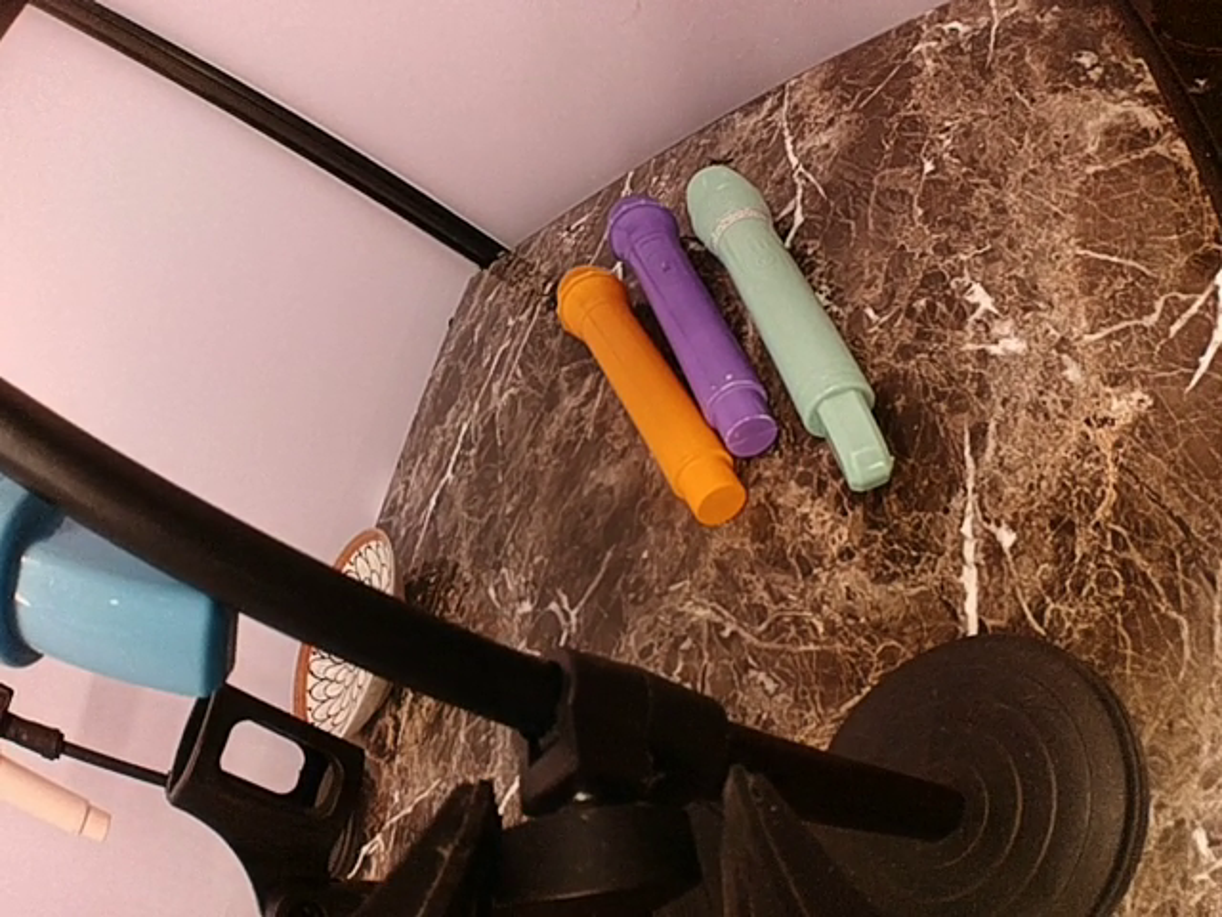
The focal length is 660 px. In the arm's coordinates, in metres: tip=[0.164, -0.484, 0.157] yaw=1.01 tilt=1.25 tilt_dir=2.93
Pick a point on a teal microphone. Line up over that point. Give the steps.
Teal microphone: pixel (732, 220)
Going straight down, the gripper lands at: (610, 808)
Offset right in the image ≈ 0.000 m
Offset up in the image ≈ 0.287 m
Image right, in the arm's axes = (cos(yaw), sin(yaw)) = (cos(1.01), sin(1.01)) = (0.532, 0.847)
Image up, in the arm's axes = (-sin(yaw), cos(yaw)) = (-0.847, 0.532)
Move = offset right * image right + offset up * image up = 0.000 * (0.532, 0.847) + 0.287 * (-0.847, 0.532) = (-0.243, 0.153) m
Goal = tip + move = (0.164, -0.484) + (-0.243, 0.153) = (-0.079, -0.331) m
Length of the move = sqrt((-0.243)^2 + 0.153^2) = 0.287 m
Lined up before moving (within 0.02 m)? 0.287 >= 0.02, so no
